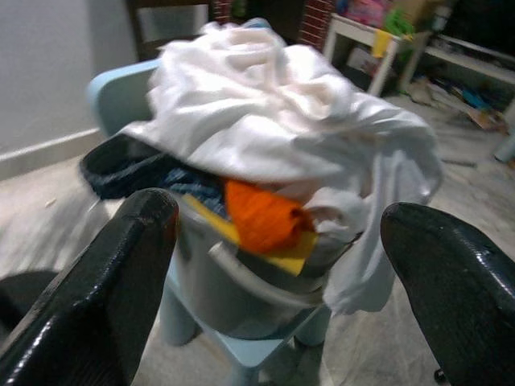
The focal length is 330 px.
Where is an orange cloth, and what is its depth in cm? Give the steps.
Pixel: (269, 220)
Opposite edges: (252, 251), (274, 194)
Size in pixels = sqrt((274 - 252)^2 + (251 - 194)^2) = 61 px
Physical size ≈ 5.5 cm
Depth = focal length * physical size / size in pixels = 330 * 5.5 / 61 = 29.8 cm
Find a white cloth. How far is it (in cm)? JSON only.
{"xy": [249, 108], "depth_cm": 30.2}
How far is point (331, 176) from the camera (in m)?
0.293
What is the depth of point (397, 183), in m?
0.304
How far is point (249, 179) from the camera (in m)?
0.296
